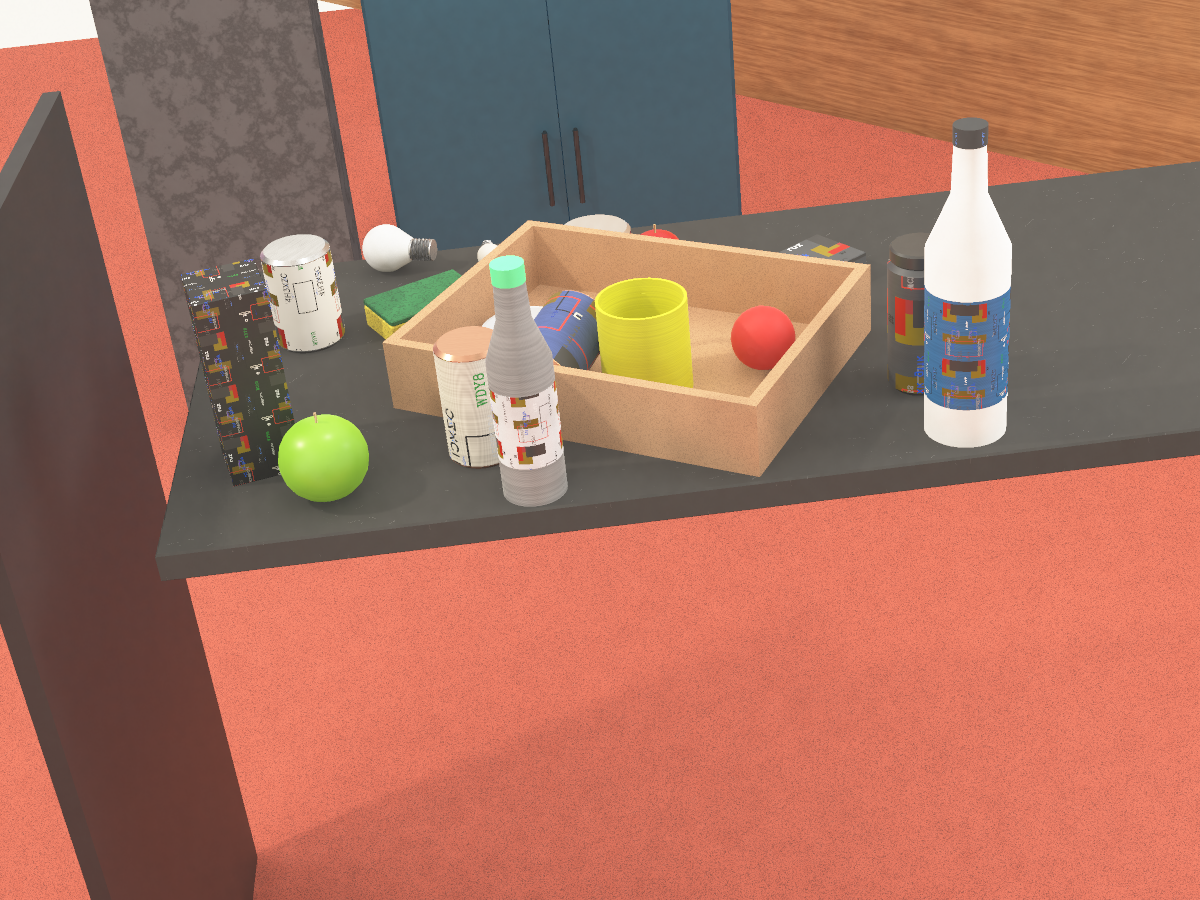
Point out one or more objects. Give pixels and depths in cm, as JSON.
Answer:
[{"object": "bottle", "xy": [967, 304], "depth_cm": 157.6}]

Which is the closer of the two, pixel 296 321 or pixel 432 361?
pixel 432 361

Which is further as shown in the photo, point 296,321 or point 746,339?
point 296,321

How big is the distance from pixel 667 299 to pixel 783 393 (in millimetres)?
188

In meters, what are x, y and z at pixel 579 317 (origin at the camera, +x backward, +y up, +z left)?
(-1.772, 0.131, 0.020)

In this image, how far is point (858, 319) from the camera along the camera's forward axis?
182.1 centimetres

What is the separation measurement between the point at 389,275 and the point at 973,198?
2.557 feet

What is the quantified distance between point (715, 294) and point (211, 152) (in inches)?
67.44

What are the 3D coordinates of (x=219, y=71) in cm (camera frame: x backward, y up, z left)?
(-327.4, 69.1, 69.5)

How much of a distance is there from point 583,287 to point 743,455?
1.403 ft

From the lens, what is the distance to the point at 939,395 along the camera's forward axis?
1.64 m

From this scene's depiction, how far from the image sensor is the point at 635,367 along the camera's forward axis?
5.694 ft

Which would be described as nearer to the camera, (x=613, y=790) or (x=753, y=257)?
(x=753, y=257)

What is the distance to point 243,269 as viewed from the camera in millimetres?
1666

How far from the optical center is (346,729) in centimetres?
283.9

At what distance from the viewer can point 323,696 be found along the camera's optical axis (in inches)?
114.79

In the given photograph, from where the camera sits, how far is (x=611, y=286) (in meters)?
1.77

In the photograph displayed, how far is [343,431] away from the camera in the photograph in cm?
164.1
